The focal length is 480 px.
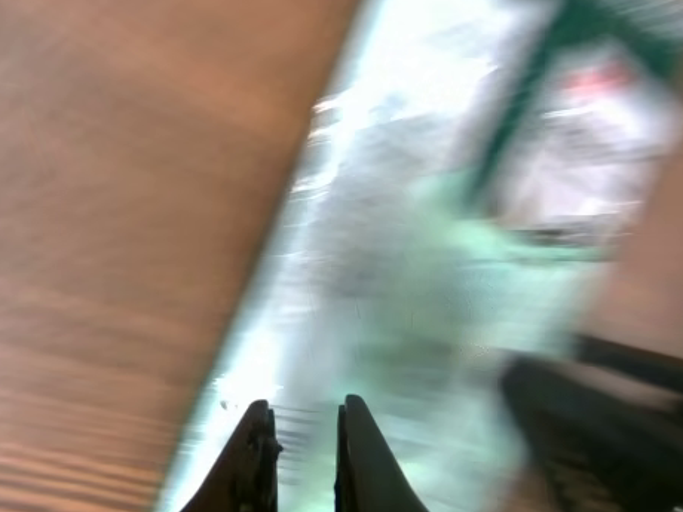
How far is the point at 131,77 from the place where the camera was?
0.134 meters

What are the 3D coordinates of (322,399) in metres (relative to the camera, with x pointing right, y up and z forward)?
(-0.007, -0.052, 0.175)

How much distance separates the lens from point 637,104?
0.197 meters

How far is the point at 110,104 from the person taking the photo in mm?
134

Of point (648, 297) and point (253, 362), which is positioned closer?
point (253, 362)

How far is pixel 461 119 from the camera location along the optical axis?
0.565ft

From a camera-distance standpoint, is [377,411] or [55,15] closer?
[55,15]

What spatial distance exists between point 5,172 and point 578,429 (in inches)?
7.27

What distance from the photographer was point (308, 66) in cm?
15.1

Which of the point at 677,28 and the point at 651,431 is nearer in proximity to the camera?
the point at 651,431

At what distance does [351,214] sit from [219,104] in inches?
2.19

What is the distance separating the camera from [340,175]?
162 mm

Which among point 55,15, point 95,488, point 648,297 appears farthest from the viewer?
point 648,297

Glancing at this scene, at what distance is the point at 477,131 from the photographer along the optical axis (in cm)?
17.5

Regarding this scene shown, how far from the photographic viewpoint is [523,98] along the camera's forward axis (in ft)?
0.587

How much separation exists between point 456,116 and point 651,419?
0.110 m

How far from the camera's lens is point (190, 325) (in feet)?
0.506

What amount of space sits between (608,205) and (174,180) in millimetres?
169

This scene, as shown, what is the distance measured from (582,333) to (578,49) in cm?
11.1

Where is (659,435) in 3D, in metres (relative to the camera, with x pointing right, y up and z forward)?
(0.087, -0.049, 0.138)

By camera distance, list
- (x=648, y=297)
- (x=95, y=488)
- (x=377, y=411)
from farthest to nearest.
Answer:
(x=648, y=297), (x=377, y=411), (x=95, y=488)

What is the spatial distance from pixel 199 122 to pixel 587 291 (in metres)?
0.168

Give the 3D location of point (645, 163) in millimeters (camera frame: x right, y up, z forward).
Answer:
(124, 38, 206)
